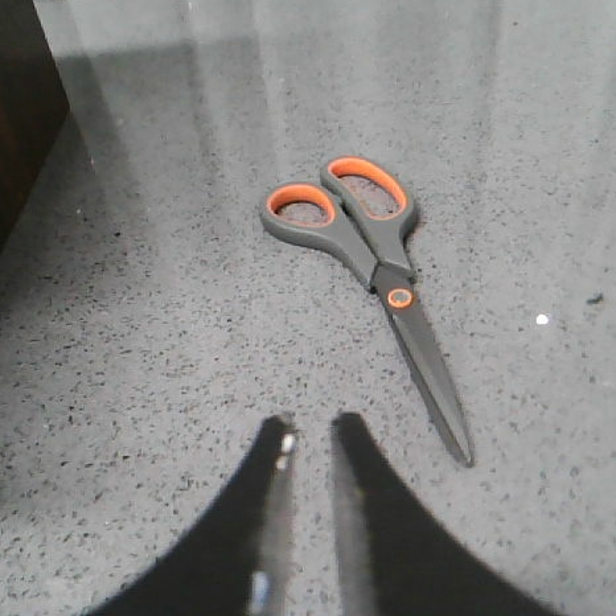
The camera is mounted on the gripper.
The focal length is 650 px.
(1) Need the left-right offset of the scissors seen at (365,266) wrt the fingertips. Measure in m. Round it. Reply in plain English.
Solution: The sideways correction needed to align the end effector with the scissors seen at (365,266) is 0.03 metres right.
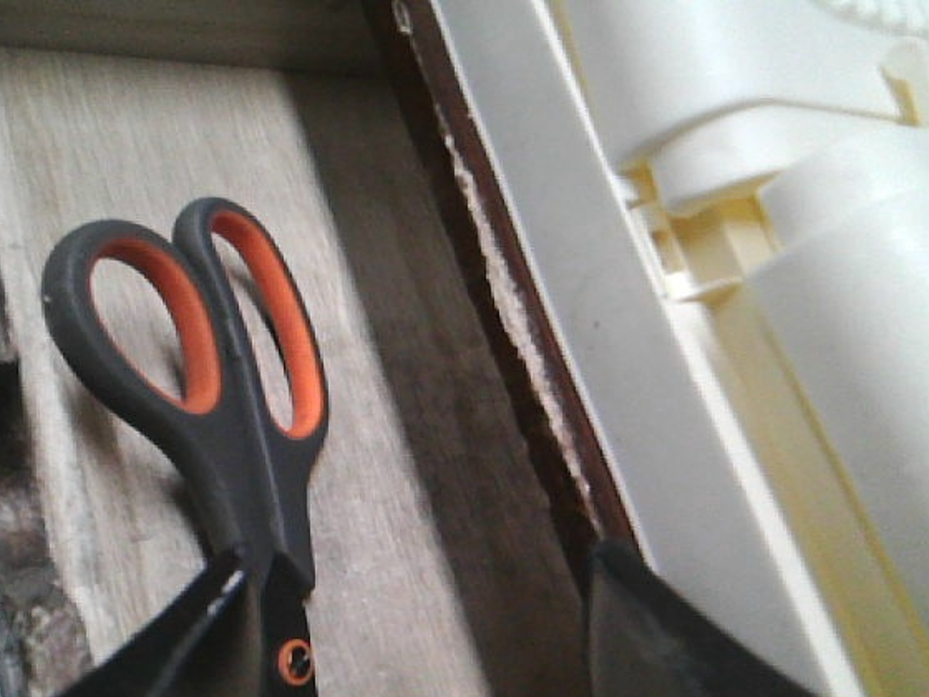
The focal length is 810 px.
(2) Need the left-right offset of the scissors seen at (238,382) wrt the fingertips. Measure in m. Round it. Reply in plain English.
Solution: The sideways correction needed to align the end effector with the scissors seen at (238,382) is 0.05 metres left.
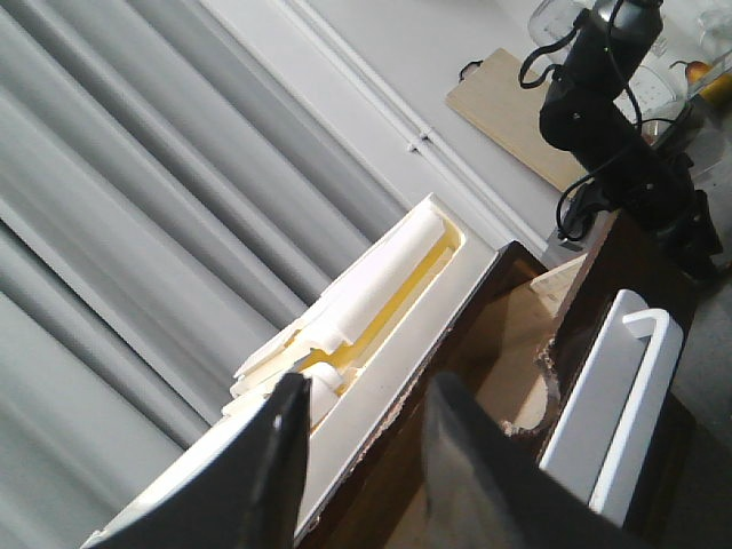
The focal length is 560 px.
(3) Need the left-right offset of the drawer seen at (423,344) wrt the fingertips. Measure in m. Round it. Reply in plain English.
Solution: The sideways correction needed to align the end effector with the drawer seen at (423,344) is 0.04 metres right.
